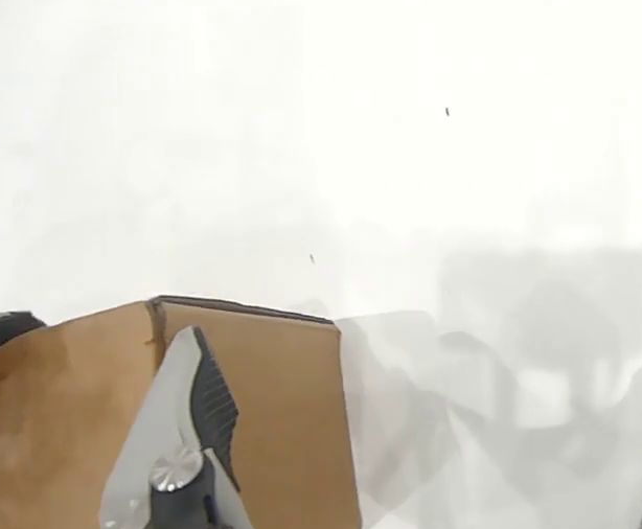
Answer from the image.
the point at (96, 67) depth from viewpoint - 11.7 inches
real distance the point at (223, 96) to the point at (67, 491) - 6.8 inches
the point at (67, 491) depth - 5.2 inches
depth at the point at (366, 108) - 7.9 inches
